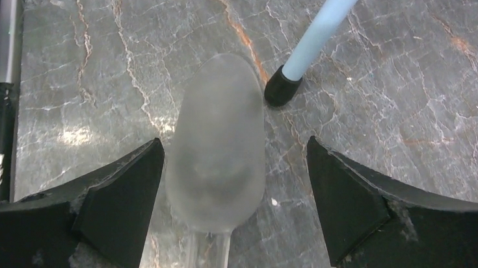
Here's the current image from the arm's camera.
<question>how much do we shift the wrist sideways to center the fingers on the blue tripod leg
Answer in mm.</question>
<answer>44 mm right, roughly.</answer>
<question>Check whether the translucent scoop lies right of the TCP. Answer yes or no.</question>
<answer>No.</answer>
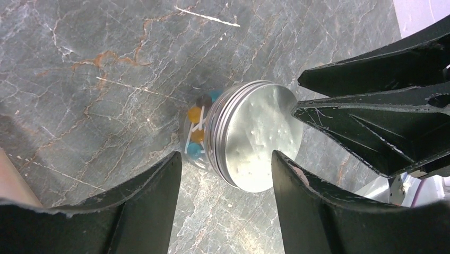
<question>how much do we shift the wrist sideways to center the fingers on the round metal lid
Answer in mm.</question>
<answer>26 mm right, roughly.</answer>
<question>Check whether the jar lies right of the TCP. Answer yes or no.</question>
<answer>Yes.</answer>
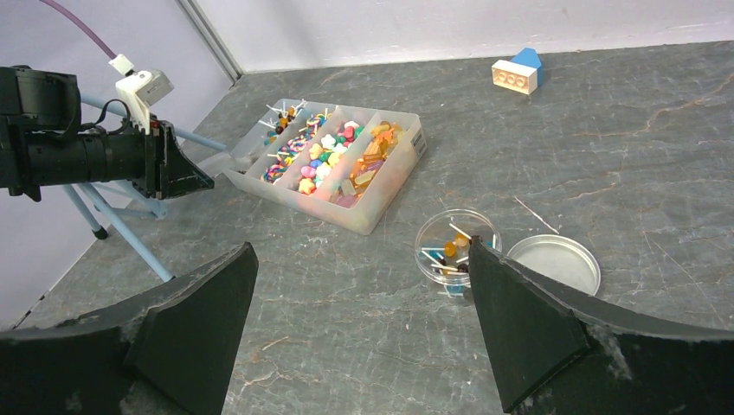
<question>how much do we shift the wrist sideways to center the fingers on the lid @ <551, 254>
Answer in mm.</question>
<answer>191 mm right, roughly.</answer>
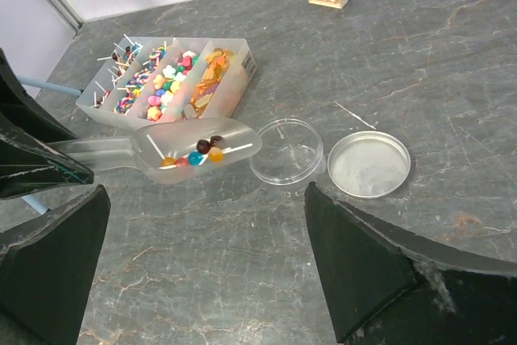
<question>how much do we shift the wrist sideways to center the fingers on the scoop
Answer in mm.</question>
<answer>61 mm left, roughly.</answer>
